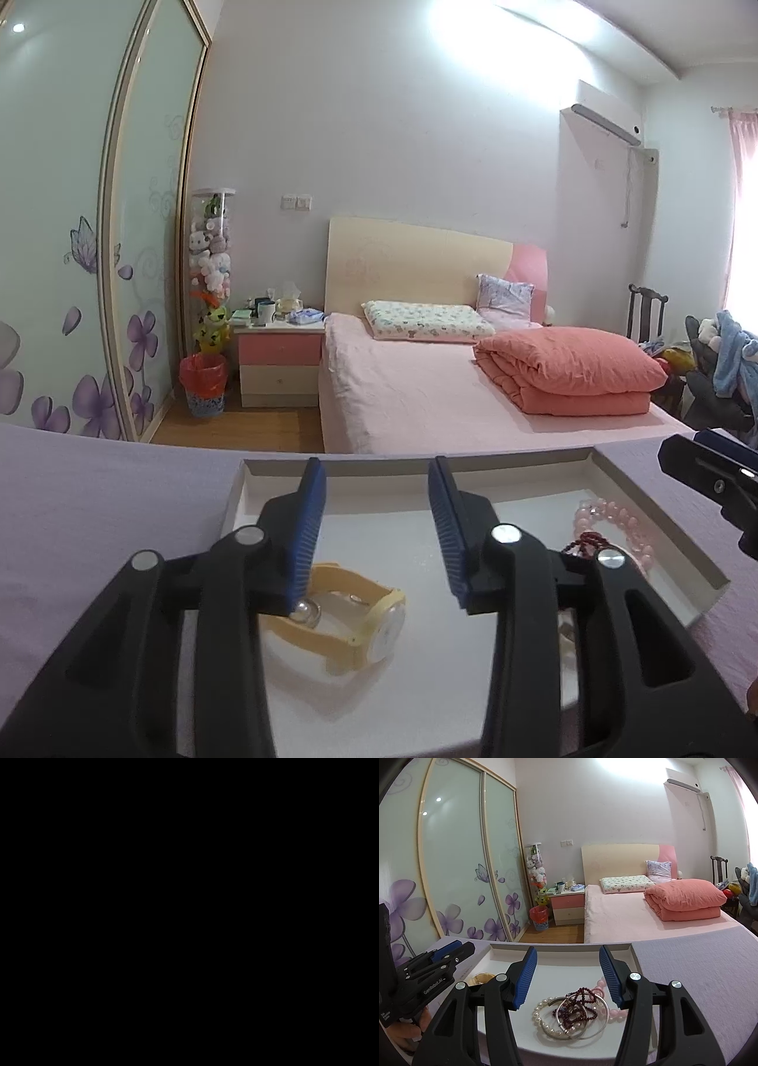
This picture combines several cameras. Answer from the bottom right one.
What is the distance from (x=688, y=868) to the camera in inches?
68.61

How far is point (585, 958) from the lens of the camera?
0.28 m

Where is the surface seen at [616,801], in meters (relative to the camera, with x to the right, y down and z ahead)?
(0.687, -1.606, 1.588)

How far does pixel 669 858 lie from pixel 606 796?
130.2 cm

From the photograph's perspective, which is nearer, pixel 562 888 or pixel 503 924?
pixel 503 924

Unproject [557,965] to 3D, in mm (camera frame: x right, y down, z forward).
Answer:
(-23, 107, 278)

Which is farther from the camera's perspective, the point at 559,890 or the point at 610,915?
the point at 559,890

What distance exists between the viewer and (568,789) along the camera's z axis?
1606 millimetres

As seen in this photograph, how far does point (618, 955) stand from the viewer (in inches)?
10.42

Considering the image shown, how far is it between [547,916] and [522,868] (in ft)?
2.69

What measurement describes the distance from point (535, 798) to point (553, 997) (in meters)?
2.45

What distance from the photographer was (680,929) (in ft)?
2.57

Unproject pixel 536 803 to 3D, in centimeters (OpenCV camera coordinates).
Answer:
(-48.3, -165.4, 173.9)

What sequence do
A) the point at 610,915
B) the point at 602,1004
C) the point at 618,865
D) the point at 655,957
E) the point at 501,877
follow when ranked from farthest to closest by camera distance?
the point at 618,865 > the point at 501,877 > the point at 610,915 > the point at 655,957 > the point at 602,1004

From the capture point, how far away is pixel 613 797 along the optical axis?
1569 mm

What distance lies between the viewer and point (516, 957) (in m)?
0.30

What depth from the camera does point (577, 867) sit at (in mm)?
2053

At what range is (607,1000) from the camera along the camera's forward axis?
0.18 meters

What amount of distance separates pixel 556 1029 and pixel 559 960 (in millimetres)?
148

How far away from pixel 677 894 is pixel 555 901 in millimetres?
1431

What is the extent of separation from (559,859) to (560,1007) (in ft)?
6.82

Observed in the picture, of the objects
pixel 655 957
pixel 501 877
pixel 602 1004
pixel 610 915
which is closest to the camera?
pixel 602 1004
